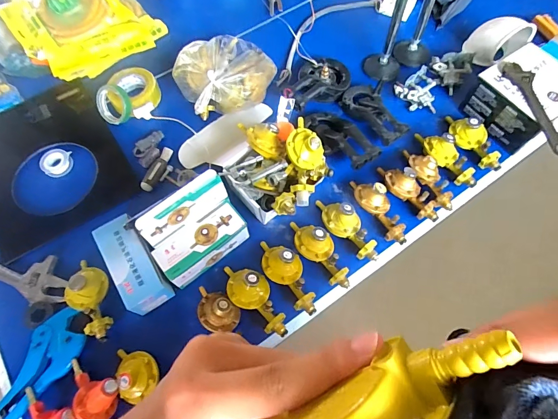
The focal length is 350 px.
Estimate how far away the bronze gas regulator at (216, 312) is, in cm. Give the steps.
Opposite edges: (218, 292), (218, 332)
True size ≈ 7.7 cm
Apparent size = 332 - 292 = 40 px
Distance from the camera = focal length × true size / apparent size = 350 × 7.7 / 40 = 67.4 cm
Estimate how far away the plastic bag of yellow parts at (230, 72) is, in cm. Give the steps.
Opposite edges: (171, 72), (276, 72)
True size ≈ 26.6 cm
Apparent size = 276 - 171 = 105 px
Distance from the camera = focal length × true size / apparent size = 350 × 26.6 / 105 = 88.7 cm
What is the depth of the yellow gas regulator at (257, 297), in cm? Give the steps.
Opposite edges: (224, 268), (284, 320)
True size ≈ 15.4 cm
Apparent size = √((284 - 224)² + (320 - 268)²) = 79 px
Distance from the camera = focal length × true size / apparent size = 350 × 15.4 / 79 = 68.2 cm
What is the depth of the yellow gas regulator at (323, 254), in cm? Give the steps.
Opposite edges: (289, 224), (349, 283)
True size ≈ 16.9 cm
Apparent size = √((349 - 289)² + (283 - 224)²) = 84 px
Distance from the camera = focal length × true size / apparent size = 350 × 16.9 / 84 = 70.4 cm
